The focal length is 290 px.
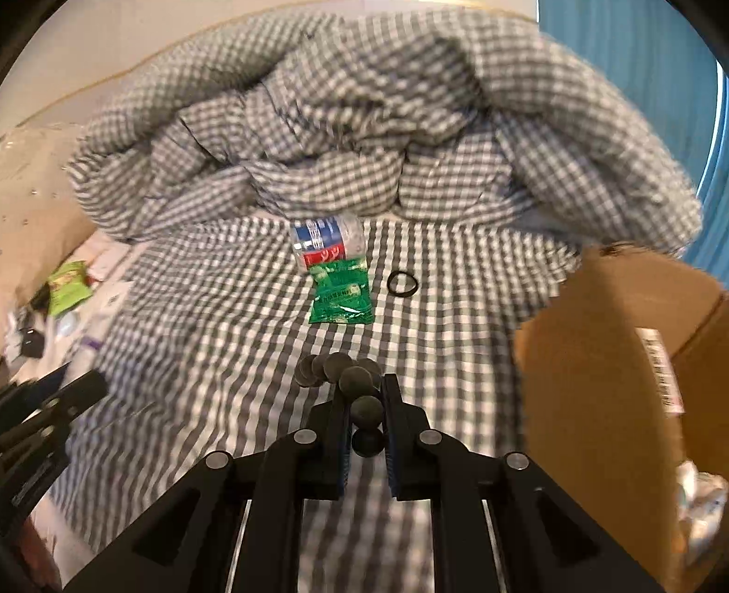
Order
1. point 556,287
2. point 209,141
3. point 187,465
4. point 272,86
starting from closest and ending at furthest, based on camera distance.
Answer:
1. point 187,465
2. point 556,287
3. point 272,86
4. point 209,141

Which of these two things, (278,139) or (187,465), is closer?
(187,465)

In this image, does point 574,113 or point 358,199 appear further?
point 358,199

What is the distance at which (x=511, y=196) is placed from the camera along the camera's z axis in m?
0.372

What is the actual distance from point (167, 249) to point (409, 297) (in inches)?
16.25

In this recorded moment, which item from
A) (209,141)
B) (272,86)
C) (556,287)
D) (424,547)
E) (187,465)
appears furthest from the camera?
(209,141)

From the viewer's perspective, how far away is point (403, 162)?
1.312 feet

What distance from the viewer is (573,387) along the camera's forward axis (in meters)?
0.132

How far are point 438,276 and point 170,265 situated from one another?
1.382 feet

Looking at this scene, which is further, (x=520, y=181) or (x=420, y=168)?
(x=420, y=168)

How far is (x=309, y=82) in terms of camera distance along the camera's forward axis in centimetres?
30.4

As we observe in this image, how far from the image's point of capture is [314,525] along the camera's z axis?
158 millimetres

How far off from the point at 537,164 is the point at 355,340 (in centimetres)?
31.1

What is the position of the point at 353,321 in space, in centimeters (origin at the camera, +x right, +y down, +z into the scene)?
(-1.2, 2.6, 29.9)

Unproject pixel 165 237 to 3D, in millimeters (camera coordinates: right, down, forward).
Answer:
(-369, -112, 432)

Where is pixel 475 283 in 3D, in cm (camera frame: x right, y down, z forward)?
(13.4, -1.7, 32.9)

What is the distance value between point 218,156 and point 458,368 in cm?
52.3

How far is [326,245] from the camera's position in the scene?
33.1cm

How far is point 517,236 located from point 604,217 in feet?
0.472

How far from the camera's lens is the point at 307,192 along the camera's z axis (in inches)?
16.73

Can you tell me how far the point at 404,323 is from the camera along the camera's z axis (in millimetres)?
296

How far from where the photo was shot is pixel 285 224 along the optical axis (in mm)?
438

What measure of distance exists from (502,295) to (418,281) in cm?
10.4
